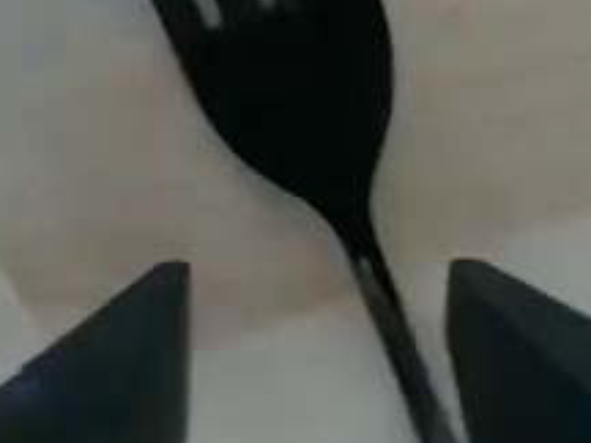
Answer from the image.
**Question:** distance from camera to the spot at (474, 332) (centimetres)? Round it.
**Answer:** 10cm

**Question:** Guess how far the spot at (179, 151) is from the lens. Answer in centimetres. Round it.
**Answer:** 11cm

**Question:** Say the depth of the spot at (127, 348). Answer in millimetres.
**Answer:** 78mm

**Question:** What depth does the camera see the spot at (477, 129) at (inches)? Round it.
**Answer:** 4in

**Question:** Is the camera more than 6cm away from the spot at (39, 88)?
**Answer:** yes

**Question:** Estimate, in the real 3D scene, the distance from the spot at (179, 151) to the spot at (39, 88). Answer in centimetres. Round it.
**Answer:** 2cm

